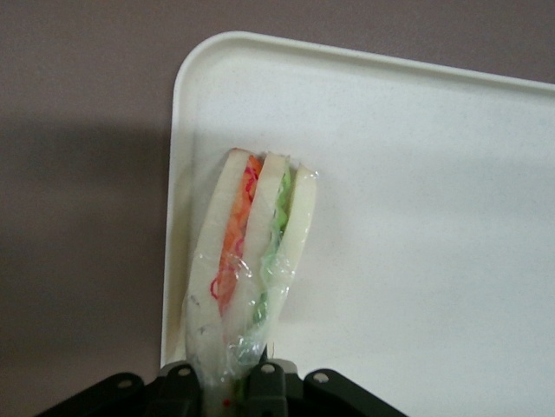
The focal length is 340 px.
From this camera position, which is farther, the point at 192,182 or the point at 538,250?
the point at 538,250

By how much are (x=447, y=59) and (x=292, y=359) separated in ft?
0.692

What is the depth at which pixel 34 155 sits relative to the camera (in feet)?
0.604

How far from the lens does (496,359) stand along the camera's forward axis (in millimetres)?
245

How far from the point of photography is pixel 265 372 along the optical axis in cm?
11.3

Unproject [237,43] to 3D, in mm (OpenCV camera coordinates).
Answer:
(-23, -92, 181)

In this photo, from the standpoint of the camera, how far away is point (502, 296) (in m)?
0.234

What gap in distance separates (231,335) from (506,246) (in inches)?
7.93

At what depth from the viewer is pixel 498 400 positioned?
255mm

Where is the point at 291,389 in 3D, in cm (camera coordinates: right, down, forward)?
(0.4, 5.7, 10.9)

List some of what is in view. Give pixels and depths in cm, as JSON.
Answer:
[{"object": "plastic-wrapped triangular sandwich", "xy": [251, 260], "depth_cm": 13.8}]

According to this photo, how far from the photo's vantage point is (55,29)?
17.1cm

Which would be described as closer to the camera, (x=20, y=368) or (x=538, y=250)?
(x=20, y=368)

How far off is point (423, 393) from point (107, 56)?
0.298m

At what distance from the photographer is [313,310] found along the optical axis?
0.221 metres

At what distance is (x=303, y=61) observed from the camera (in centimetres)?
18.9

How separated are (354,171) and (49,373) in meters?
0.229

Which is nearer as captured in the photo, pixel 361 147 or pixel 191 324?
pixel 191 324
